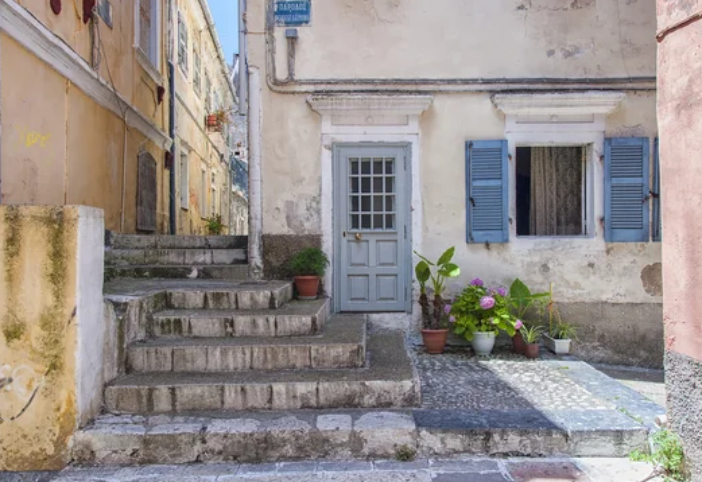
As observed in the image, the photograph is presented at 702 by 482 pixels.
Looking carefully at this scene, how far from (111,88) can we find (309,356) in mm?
5349

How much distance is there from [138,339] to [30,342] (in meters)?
1.24

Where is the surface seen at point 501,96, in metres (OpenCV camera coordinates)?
(1.91, -1.83, 7.08)

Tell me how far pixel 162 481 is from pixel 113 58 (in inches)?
258

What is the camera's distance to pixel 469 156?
7213 millimetres

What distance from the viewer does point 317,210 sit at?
7.33m

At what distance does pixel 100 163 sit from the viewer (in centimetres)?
799

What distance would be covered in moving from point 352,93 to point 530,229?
300 centimetres

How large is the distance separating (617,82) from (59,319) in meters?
6.83

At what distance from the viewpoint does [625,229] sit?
7183 mm

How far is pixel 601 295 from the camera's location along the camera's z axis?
7240mm

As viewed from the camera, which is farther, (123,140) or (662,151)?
(123,140)

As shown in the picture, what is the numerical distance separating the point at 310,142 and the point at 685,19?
14.8ft

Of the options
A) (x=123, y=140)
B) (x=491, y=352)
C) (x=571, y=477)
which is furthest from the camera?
(x=123, y=140)

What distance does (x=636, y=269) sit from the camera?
7223mm

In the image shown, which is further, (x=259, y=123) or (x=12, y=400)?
(x=259, y=123)

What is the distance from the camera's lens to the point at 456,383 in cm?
540

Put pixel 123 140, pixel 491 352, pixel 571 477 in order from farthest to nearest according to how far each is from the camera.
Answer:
pixel 123 140
pixel 491 352
pixel 571 477

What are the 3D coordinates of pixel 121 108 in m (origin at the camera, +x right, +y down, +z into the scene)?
(-3.53, -2.05, 8.69)

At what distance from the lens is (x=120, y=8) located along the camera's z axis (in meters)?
8.61

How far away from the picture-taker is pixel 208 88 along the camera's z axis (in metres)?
16.2

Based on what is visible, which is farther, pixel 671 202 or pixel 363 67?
pixel 363 67

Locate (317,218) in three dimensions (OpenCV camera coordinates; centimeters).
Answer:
(-44, -29, 733)
